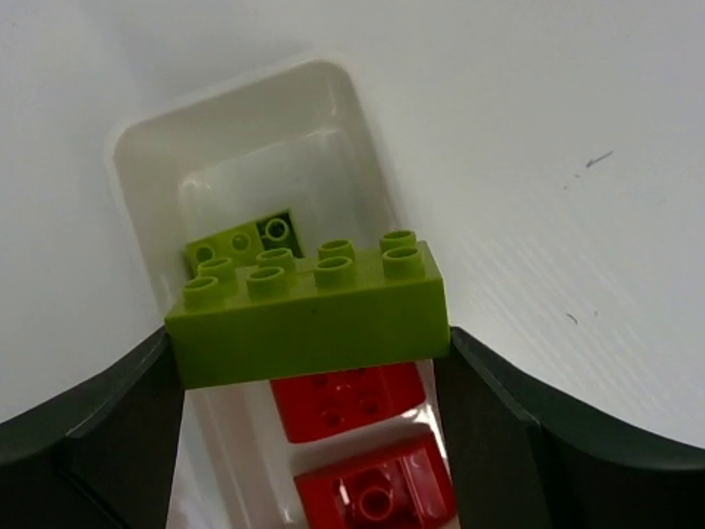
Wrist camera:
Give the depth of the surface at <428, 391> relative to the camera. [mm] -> It's 247 mm away.
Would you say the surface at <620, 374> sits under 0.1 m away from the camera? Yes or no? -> No.
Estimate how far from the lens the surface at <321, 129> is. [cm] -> 25.9 cm or so.
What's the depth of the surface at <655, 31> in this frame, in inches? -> Maybe 10.3 in.
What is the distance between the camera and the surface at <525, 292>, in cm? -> Its depth is about 25.7 cm.
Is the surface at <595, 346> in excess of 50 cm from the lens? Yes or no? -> No.
